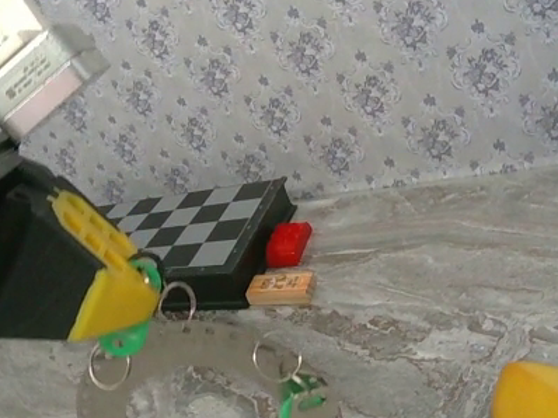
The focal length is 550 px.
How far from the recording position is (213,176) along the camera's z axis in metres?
0.734

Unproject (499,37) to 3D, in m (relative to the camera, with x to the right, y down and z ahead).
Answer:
(0.213, -0.167, 0.549)

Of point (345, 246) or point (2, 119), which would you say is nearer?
point (2, 119)

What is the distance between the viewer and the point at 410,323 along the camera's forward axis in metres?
0.441

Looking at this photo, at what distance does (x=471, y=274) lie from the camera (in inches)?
18.48

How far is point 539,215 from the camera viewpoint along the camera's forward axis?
0.508 metres

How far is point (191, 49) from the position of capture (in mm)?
647

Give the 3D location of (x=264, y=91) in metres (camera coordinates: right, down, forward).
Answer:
(-0.018, -0.139, 0.649)

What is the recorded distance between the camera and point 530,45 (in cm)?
54.6

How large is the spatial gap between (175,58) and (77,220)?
47.6cm

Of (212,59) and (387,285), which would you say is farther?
(212,59)

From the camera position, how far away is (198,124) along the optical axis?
0.698 metres

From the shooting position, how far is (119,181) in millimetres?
789

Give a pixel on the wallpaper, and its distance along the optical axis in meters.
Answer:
(398, 3), 0.558 meters

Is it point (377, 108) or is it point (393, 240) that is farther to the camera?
point (377, 108)

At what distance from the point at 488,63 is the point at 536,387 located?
0.534 metres

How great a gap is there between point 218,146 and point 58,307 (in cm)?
51.0

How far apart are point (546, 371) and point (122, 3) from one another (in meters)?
0.656
